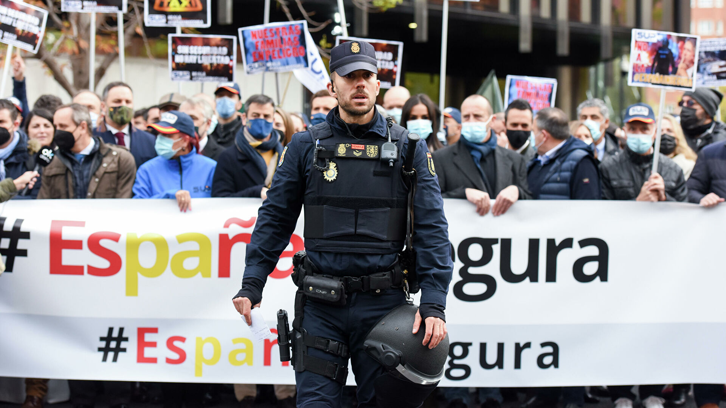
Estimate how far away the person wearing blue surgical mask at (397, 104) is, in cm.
1332.8
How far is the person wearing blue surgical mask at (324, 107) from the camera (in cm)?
1350.8
